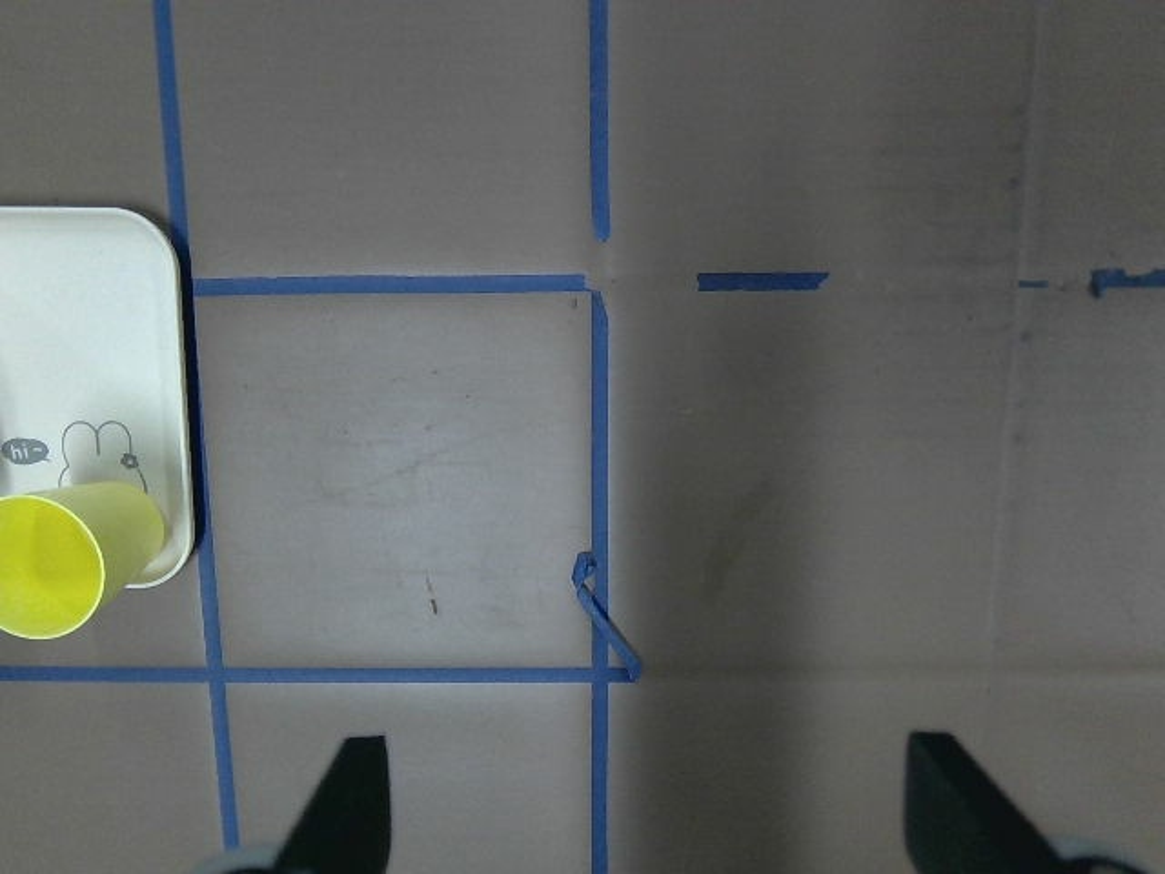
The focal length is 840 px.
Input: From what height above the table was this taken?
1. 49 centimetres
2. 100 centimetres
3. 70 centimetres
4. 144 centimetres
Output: 1
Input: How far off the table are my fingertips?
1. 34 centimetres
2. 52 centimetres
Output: 1
